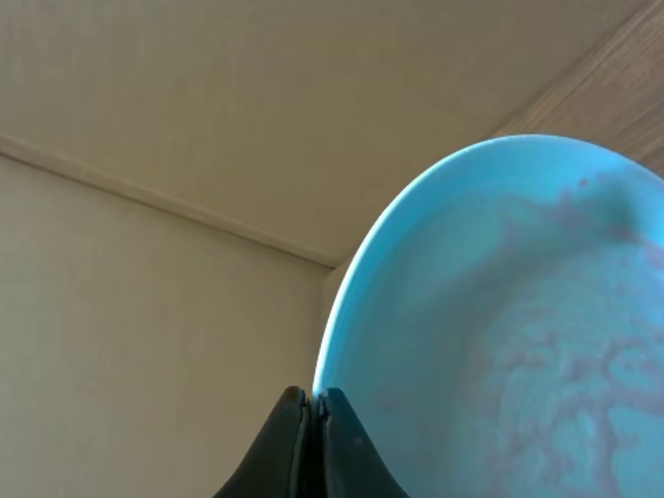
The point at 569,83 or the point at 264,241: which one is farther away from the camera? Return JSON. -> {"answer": "point at 264,241"}
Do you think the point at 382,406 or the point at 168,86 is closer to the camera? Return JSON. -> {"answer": "point at 382,406"}
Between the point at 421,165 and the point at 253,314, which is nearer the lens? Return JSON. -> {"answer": "point at 421,165"}
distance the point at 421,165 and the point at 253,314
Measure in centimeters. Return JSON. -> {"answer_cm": 40.8}
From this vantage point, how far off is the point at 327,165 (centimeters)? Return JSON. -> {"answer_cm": 68.9}
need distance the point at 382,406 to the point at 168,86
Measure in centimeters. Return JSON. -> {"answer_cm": 57.3}
